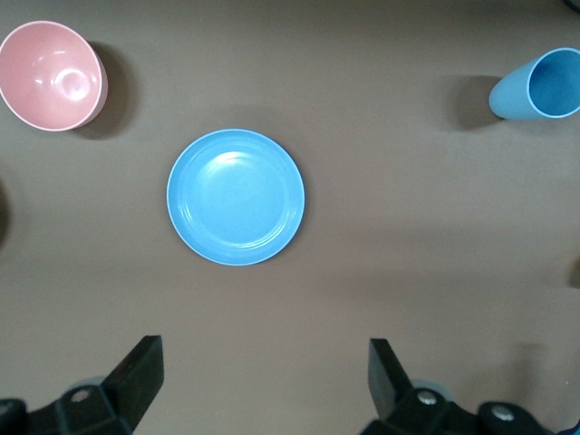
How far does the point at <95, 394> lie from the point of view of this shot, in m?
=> The point at <95, 394> sits about 0.108 meters away.
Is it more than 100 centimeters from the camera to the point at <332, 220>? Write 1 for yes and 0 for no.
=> 0
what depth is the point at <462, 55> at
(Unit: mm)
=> About 494 millimeters.
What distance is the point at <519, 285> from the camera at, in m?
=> Estimated at 0.552 meters.
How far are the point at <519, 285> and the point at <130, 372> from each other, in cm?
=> My estimate is 60.3 centimeters.
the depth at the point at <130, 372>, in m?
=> 0.120 meters from the camera.
